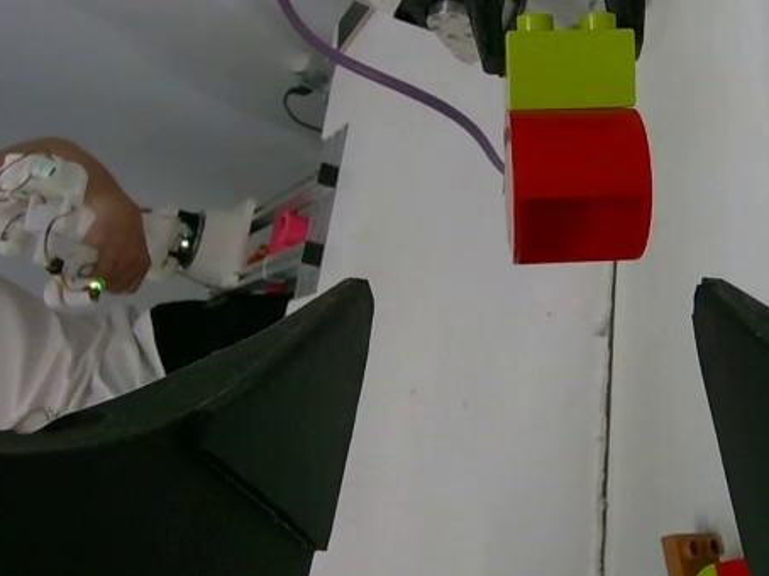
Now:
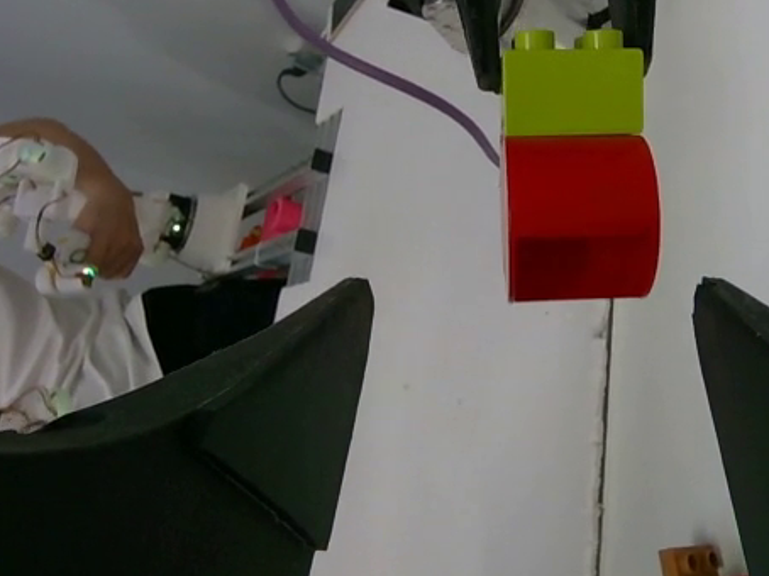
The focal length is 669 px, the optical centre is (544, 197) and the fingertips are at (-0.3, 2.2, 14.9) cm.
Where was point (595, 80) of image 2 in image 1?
[591, 57]
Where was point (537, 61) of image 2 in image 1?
[538, 41]
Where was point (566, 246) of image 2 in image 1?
[562, 210]
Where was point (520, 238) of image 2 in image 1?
[524, 199]
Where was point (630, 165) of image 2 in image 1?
[624, 134]
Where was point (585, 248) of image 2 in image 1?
[583, 208]
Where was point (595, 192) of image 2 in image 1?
[589, 161]
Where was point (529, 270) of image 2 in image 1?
[532, 230]
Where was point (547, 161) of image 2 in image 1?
[549, 132]
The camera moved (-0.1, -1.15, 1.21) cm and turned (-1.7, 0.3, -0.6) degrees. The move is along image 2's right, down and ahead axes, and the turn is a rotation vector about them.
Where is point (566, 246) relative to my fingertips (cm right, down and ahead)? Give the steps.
In image 1: (562, 210)
Lens distortion: small
With the camera's turn undone = (562, 210) rotated by (1.7, -0.3, 0.6) degrees = (558, 190)
Shift in y = 190 − 246 = -56 px
Pixels from centre = 190 − 197 = -7 px
Depth = (focal length × move down − pixels from centre × move ahead) ÷ shift = (669 × (-1.15) − (-7) × 1.21) ÷ (-56) = (-769.35 − (-8.47)) ÷ (-56) = -760.88 ÷ (-56) = 13.6 cm
Right of the camera = (x − centre x) × depth ÷ focal length = (566 − 544) × 13.6 ÷ 669 = 0.4 cm
Down from the camera = (y − centre y) × depth ÷ focal length = (246 − 197) × 13.6 ÷ 669 = 1.0 cm
From the fingertips = (right, down, depth) − fingertips = (0.4, 1.0, 13.6) − (-0.3, 2.2, 14.9) = (0.7, -1.2, -1.3) cm
Between the fingers? maybe
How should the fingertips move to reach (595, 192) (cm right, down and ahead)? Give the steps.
In image 1: (589, 161)
Lens distortion: small
With the camera's turn undone = (589, 161) rotated by (1.7, -0.3, 0.6) degrees = (586, 142)
Shift in y = 142 − 192 = -50 px
Pixels from centre = 142 − 197 = -55 px
Depth = (focal length × move down − pixels from centre × move ahead) ÷ shift = (669 × (-1.15) − (-55) × 1.21) ÷ (-50) = (-769.35 − (-66.55)) ÷ (-50) = -702.8 ÷ (-50) = 14.1 cm
Right of the camera = (x − centre x) × depth ÷ focal length = (595 − 544) × 14.1 ÷ 669 = 1.1 cm
Down from the camera = (y − centre y) × depth ÷ focal length = (192 − 197) × 14.1 ÷ 669 = -0.1 cm
From the fingertips = (right, down, depth) − fingertips = (1.1, -0.1, 14.1) − (-0.3, 2.2, 14.9) = (1.4, -2.3, -0.8) cm
Between the fingers? no
